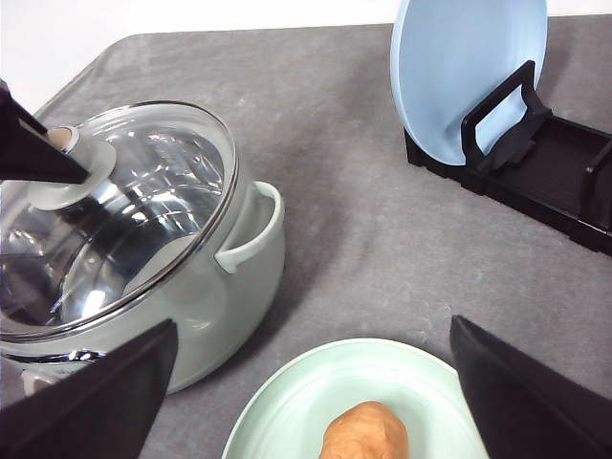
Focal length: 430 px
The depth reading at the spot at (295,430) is 328 millimetres.
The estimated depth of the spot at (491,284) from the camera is 368 millimetres.
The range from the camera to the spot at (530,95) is 437 millimetres.
